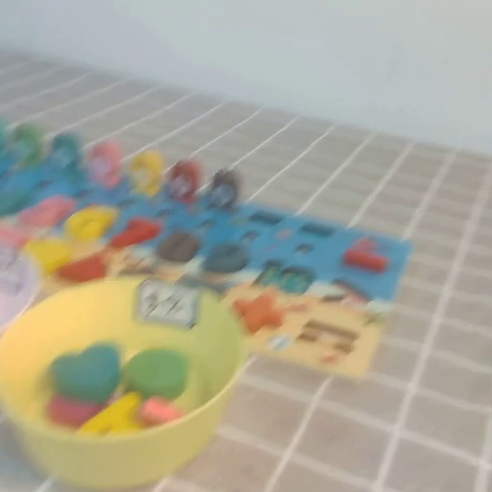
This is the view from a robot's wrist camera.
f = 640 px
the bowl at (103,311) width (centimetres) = 12
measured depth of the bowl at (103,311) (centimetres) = 37
